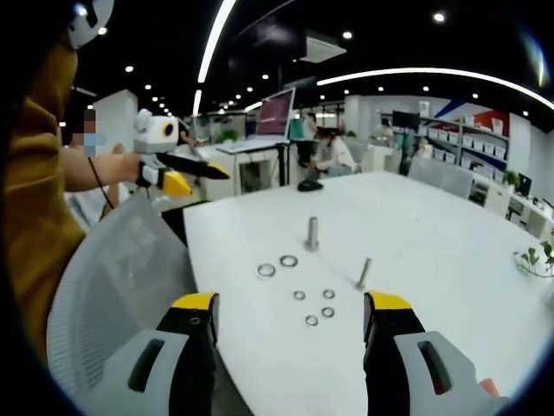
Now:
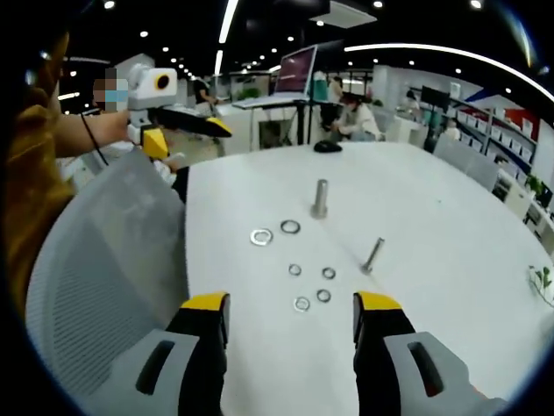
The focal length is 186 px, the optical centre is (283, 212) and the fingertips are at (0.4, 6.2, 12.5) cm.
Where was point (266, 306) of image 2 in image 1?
[278, 327]
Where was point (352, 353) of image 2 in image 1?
[363, 353]
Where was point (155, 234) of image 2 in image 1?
[162, 277]
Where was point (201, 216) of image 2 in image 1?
[204, 256]
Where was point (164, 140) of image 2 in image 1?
[185, 181]
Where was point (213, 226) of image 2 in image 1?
[218, 265]
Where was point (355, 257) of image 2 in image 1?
[349, 278]
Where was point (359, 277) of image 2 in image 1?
[355, 294]
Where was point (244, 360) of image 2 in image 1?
[255, 375]
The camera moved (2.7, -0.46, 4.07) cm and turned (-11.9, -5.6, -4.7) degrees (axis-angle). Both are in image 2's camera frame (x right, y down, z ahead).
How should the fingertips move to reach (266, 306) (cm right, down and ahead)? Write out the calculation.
In image 1: (278, 327)
Lens distortion: too large to triangulate
Estimated depth: about 19.1 cm
Right of the camera: about -2.0 cm
Down from the camera: about 10.6 cm
From the fingertips = (right, down, depth) - fingertips = (-2.0, 10.6, 19.1) - (0.4, 6.2, 12.5) = (-2.4, 4.4, 6.6) cm
Between the fingers? no
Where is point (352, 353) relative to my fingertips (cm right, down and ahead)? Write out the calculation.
In image 1: (363, 353)
Lens distortion: too large to triangulate
Estimated depth: about 14.1 cm
Right of the camera: about 7.1 cm
Down from the camera: about 14.4 cm
From the fingertips = (right, down, depth) - fingertips = (7.1, 14.4, 14.1) - (0.4, 6.2, 12.5) = (6.7, 8.2, 1.6) cm
Between the fingers? no
